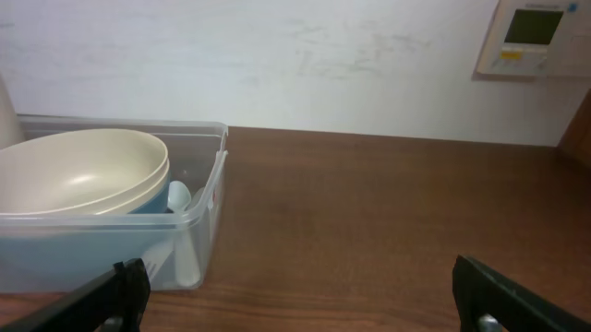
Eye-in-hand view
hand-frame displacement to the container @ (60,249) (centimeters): left: 18.2; down: 8.5; forward: 11.0
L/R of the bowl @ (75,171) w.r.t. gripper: left
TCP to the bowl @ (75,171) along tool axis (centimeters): 25.2
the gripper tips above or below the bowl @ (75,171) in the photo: below
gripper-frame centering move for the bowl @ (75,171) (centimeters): left: 26.7; down: 8.7
